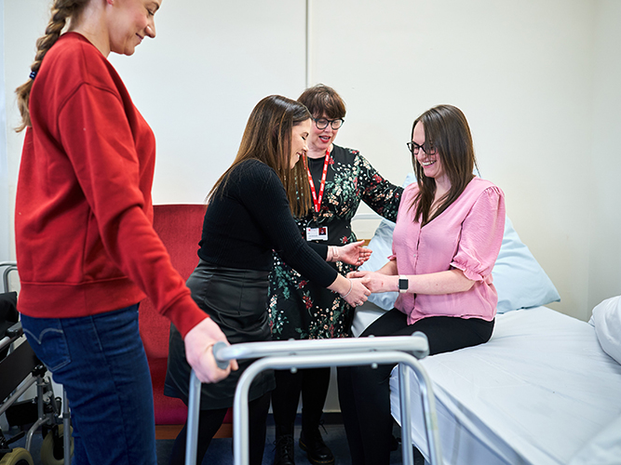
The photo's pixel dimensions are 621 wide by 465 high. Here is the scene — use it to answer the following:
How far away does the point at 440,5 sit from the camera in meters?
2.26

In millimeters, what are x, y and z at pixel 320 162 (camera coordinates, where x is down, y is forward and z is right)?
(-302, 1831, 43)

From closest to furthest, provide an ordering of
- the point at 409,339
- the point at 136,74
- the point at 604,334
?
the point at 409,339, the point at 604,334, the point at 136,74

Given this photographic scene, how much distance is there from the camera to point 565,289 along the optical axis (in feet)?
8.01

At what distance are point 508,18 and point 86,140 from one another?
7.88 ft

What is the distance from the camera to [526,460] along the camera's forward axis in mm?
815

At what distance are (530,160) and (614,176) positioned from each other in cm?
40

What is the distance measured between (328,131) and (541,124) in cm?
133

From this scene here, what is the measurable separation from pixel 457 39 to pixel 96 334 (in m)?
2.29

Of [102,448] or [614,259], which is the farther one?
[614,259]

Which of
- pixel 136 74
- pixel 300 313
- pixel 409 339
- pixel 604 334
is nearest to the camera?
pixel 409 339

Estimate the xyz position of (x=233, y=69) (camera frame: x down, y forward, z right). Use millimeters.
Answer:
(-840, 2179, -398)

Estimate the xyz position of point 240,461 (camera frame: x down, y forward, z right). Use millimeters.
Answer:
(361, 666, -110)

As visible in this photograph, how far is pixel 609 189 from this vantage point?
226cm

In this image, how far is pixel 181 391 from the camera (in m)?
1.17

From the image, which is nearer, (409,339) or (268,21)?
(409,339)

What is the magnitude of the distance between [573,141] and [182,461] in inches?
96.8

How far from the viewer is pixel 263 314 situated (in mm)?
1269

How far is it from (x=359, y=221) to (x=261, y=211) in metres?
1.23

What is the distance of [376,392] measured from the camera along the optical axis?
1309 mm

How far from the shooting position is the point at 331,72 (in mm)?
2217

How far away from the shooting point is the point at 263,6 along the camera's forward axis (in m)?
2.17

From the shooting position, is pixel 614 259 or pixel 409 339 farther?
pixel 614 259
